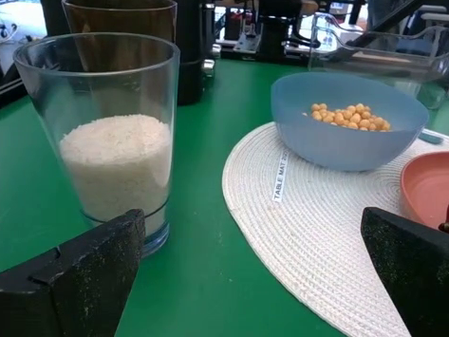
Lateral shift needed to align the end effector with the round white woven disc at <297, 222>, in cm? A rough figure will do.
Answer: Right 5 cm.
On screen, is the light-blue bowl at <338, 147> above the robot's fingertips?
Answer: Yes.
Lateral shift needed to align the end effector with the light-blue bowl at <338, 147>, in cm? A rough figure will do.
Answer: Right 10 cm.
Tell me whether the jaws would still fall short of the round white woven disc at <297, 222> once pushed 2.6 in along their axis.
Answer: Yes.
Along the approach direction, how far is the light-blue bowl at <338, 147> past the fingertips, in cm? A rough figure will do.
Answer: 19 cm.
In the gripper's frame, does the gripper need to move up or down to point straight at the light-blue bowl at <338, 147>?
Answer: Down.
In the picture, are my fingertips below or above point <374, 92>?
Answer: Below.
